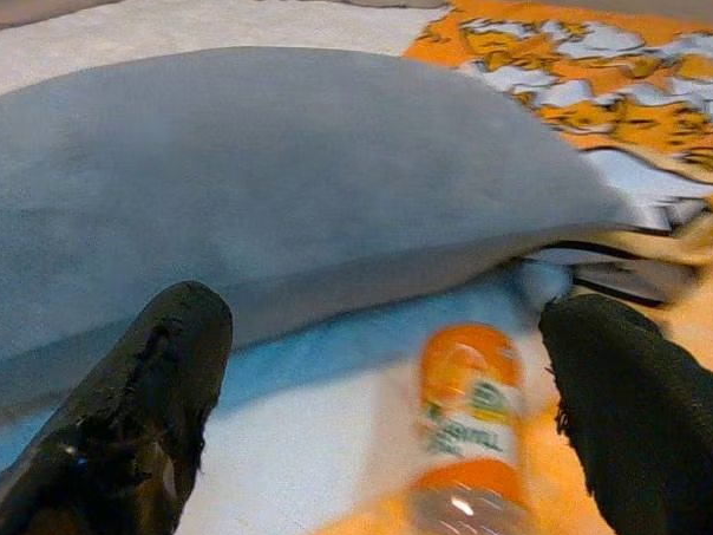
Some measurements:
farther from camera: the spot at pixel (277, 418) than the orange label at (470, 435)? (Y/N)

Y.

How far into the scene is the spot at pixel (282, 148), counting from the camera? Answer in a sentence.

In camera coordinates, the spot at pixel (282, 148) has a depth of 9.8in.

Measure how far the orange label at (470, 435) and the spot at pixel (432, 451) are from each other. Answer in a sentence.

The 3D distance between the orange label at (470, 435) and the spot at pixel (432, 451) comes to 0.8in.

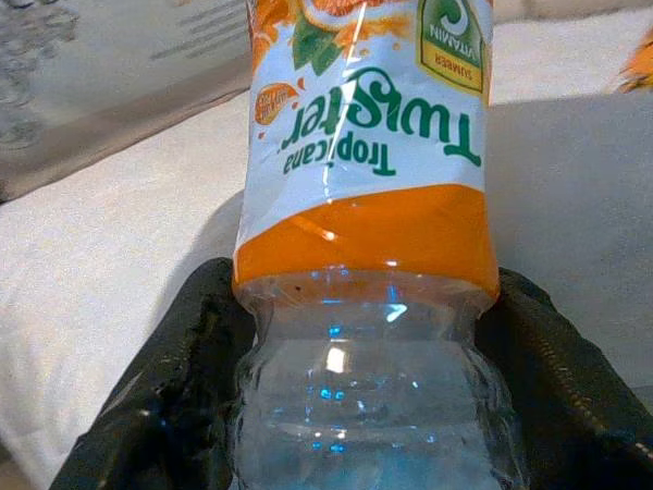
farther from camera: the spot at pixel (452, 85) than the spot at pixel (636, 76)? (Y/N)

N.

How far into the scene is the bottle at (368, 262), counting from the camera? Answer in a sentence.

In camera coordinates, the bottle at (368, 262) has a depth of 2.5in.

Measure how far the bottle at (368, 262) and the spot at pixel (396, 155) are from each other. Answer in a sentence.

The 3D distance between the bottle at (368, 262) and the spot at pixel (396, 155) comes to 0.7in.

